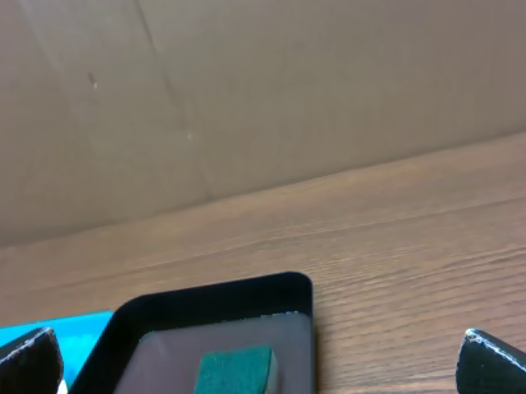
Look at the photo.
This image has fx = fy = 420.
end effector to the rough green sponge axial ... 13.1 cm
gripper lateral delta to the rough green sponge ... left by 1.4 cm
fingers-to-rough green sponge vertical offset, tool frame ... down by 16.2 cm
